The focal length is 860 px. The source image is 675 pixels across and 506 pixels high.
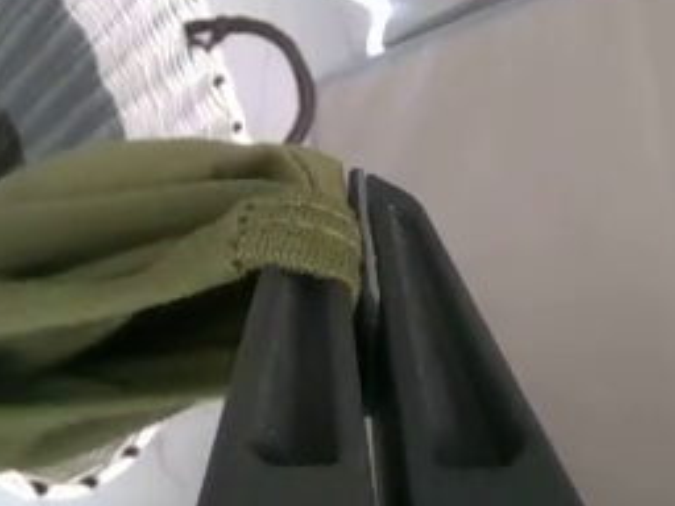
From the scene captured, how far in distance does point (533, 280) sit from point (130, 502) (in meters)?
0.57

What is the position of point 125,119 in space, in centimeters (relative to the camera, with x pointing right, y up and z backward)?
(-18.9, 11.8, -74.1)

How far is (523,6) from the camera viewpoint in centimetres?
127.7

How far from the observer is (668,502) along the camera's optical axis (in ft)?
3.03

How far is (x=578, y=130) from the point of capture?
114.1cm

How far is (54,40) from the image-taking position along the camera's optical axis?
0.77 metres

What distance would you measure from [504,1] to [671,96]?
1.165ft

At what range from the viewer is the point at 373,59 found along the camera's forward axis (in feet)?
4.72

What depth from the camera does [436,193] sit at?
1.24 meters

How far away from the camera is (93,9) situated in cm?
72.9

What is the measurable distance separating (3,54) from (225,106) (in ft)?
0.96

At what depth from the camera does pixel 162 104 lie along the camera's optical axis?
70.6 centimetres

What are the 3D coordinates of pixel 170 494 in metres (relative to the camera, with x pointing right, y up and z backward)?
(-0.207, -0.295, -1.040)

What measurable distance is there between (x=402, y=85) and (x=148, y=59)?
717 millimetres

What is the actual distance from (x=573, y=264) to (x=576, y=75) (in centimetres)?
27.3

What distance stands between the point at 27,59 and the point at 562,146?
69.2 centimetres

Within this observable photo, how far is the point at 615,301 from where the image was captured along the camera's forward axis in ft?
3.39

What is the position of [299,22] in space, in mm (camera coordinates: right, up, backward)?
(-70, 407, -1489)
